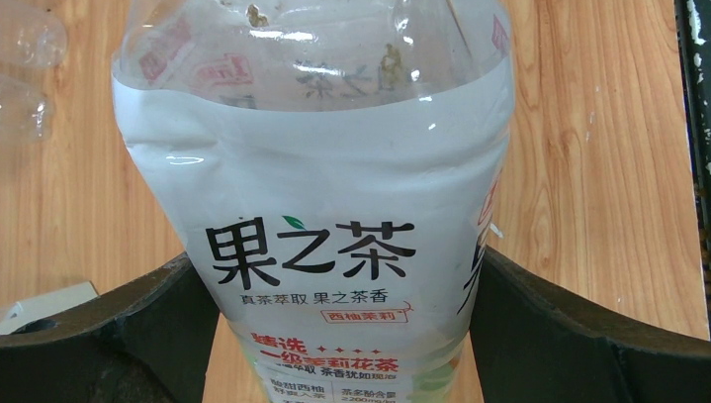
From the viewpoint of this photo, pixel (647, 196) is 231 millimeters away.
Pixel (518, 94) lies at roughly 261 millimeters from the camera.
The straight-line distance between pixel (647, 196) and pixel (213, 246) is 234 millimeters.
Between pixel (409, 351) and pixel (663, 1), the one lying at greater depth is pixel (663, 1).
The depth at pixel (248, 151) is 78 millimeters.
The distance between the lens and pixel (666, 9) is 230 millimeters.
Between pixel (666, 9) and pixel (518, 94), the distance is 85 millimeters.
In the real scene, pixel (663, 1) and pixel (409, 351) are separated by 243 millimeters, point to point.
